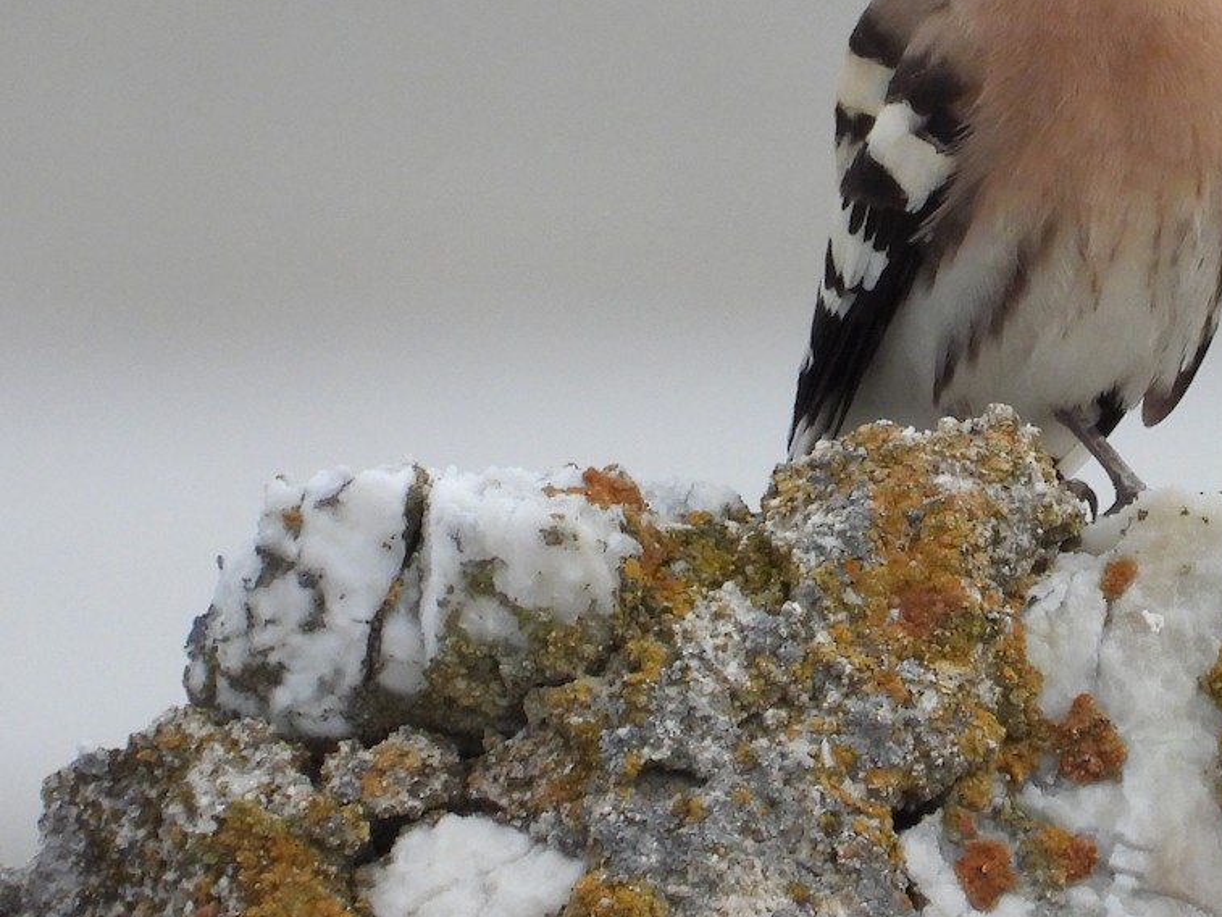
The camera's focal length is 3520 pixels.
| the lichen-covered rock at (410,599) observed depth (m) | 0.752 |
